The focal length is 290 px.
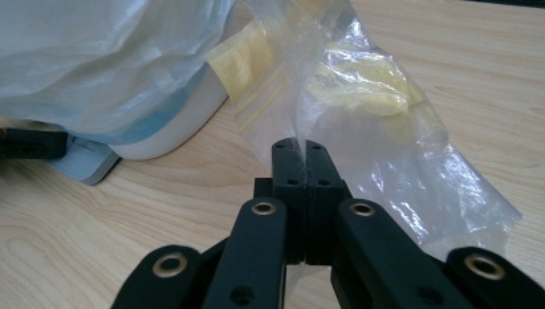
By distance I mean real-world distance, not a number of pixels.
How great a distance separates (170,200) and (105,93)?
3.66 inches

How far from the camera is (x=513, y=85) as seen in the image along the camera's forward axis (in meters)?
0.263

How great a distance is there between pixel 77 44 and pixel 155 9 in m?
0.044

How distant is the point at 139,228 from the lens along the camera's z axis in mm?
217

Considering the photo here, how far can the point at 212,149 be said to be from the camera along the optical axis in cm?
25.6

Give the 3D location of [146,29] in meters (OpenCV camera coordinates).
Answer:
(-0.072, -0.071, 0.164)

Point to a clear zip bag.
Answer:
(377, 108)

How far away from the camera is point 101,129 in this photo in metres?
0.199

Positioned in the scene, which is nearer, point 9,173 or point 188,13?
point 188,13

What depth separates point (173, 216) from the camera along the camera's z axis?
0.220 metres

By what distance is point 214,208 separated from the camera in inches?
8.67

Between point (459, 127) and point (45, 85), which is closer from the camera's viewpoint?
point (45, 85)

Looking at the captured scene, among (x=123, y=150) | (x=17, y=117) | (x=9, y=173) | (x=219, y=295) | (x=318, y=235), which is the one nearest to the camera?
(x=219, y=295)

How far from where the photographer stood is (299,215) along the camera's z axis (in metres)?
0.082

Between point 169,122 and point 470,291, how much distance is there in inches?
8.68

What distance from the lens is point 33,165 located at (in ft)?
0.880

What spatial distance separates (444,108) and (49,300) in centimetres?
34.0

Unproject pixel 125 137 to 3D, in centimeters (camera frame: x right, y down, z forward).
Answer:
(-11.1, -1.3, 21.7)
